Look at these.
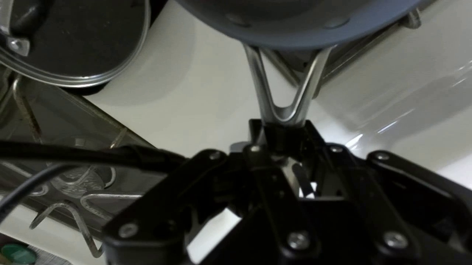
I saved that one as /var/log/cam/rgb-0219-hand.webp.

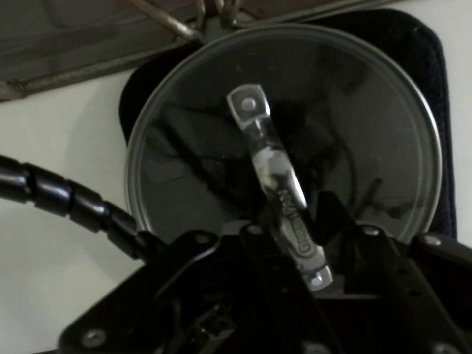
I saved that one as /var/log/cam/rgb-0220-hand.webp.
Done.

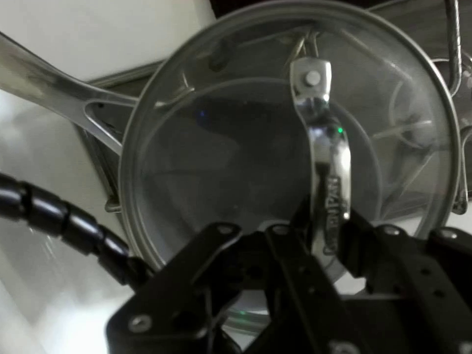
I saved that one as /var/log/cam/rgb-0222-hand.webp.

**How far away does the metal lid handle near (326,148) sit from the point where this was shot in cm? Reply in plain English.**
From the lens, the metal lid handle near (326,148) is about 13.7cm away.

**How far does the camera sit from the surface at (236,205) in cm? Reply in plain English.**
The surface at (236,205) sits 18.7cm from the camera.

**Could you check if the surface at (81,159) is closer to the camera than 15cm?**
nope

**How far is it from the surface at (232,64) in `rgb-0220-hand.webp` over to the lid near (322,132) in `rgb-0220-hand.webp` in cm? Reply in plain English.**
The distance from the surface at (232,64) in `rgb-0220-hand.webp` to the lid near (322,132) in `rgb-0220-hand.webp` is 5.9cm.

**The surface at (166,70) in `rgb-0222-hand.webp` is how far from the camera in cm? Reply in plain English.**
The z-distance from the camera to the surface at (166,70) in `rgb-0222-hand.webp` is 16.9cm.

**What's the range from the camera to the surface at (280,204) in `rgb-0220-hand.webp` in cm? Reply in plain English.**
The distance between the camera and the surface at (280,204) in `rgb-0220-hand.webp` comes out to 17.1cm.

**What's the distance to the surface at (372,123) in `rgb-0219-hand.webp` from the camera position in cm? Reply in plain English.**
The estimated depth of the surface at (372,123) in `rgb-0219-hand.webp` from the camera is 30.1cm.

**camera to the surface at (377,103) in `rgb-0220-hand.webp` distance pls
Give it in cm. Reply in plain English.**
The depth of the surface at (377,103) in `rgb-0220-hand.webp` is 18.8cm.

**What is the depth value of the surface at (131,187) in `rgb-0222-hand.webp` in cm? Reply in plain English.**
The image puts the surface at (131,187) in `rgb-0222-hand.webp` at a depth of 18.9cm.

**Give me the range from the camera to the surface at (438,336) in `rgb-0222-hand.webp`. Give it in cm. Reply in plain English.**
The z-distance from the camera to the surface at (438,336) in `rgb-0222-hand.webp` is 7.0cm.

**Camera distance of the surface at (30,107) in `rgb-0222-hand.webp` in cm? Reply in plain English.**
The camera depth at the surface at (30,107) in `rgb-0222-hand.webp` is 34.0cm.

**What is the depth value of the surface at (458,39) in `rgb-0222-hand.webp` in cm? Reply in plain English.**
The image puts the surface at (458,39) in `rgb-0222-hand.webp` at a depth of 29.1cm.

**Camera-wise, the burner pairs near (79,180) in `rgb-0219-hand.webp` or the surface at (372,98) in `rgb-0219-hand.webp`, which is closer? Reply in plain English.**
Out of the burner pairs near (79,180) in `rgb-0219-hand.webp` and the surface at (372,98) in `rgb-0219-hand.webp`, closest to the camera is the surface at (372,98) in `rgb-0219-hand.webp`.

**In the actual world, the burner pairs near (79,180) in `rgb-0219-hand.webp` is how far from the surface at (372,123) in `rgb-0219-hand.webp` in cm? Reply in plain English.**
The 3D distance between the burner pairs near (79,180) in `rgb-0219-hand.webp` and the surface at (372,123) in `rgb-0219-hand.webp` comes to 36.9cm.

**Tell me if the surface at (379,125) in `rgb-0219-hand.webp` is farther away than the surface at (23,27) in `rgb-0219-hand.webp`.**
yep

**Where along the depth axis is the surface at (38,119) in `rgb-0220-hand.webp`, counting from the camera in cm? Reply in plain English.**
In camera coordinates, the surface at (38,119) in `rgb-0220-hand.webp` has a depth of 21.0cm.

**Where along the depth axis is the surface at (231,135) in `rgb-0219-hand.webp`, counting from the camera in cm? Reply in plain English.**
Relative to the camera, the surface at (231,135) in `rgb-0219-hand.webp` sits at a depth of 31.2cm.

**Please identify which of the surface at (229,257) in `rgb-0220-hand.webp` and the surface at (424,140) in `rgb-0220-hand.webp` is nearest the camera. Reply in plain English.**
Of the surface at (424,140) in `rgb-0220-hand.webp` and the surface at (229,257) in `rgb-0220-hand.webp`, the one nearer the lens is the surface at (229,257) in `rgb-0220-hand.webp`.

